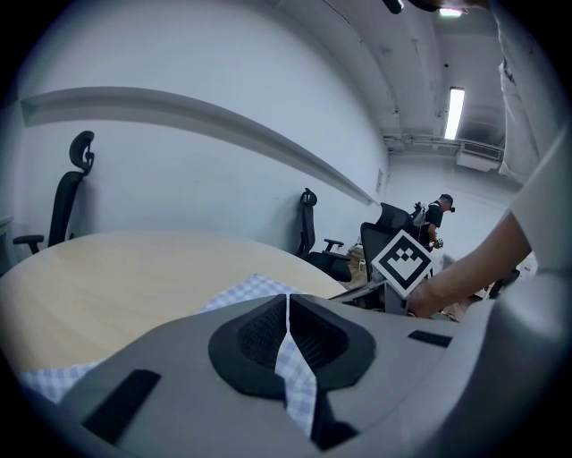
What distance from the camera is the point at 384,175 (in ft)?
9.683

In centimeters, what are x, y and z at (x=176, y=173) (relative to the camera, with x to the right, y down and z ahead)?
(-69.6, -35.1, 67.7)

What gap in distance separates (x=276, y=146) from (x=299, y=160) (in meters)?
0.310

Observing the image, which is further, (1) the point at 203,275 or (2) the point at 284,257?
(2) the point at 284,257

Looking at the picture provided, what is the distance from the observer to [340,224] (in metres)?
2.195

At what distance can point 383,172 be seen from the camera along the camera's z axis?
286.4 cm

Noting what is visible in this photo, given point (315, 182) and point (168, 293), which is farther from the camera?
point (315, 182)

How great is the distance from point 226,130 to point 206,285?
1020 mm

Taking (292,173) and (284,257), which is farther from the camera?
(292,173)

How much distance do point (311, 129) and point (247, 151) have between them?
0.668m

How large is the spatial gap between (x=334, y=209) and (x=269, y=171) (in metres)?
1.220

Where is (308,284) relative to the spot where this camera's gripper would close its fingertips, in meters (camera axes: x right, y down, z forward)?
(0.053, 0.105, 0.251)

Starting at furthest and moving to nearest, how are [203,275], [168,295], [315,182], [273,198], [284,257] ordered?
[315,182] > [273,198] > [284,257] > [203,275] > [168,295]

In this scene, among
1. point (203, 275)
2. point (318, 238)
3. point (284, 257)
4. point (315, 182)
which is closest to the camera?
point (203, 275)

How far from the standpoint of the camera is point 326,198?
5.762 ft

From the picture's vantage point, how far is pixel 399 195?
2932 mm

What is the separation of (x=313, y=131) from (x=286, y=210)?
827mm

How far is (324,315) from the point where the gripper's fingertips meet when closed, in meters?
0.041

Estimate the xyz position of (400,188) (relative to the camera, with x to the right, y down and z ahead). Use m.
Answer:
(3.033, -1.079, 2.906)

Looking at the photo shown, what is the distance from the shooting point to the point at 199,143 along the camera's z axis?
0.714m

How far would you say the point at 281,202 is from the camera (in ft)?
4.231

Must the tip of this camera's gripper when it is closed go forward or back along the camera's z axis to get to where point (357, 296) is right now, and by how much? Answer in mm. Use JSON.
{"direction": "forward", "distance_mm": 64}

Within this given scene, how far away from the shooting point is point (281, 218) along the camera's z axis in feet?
4.427

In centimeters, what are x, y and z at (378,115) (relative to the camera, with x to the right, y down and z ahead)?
(180.8, -223.7, 190.1)

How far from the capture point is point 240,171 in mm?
959

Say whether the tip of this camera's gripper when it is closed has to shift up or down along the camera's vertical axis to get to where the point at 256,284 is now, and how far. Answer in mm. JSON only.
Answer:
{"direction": "down", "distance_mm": 84}

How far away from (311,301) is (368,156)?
2.806 metres
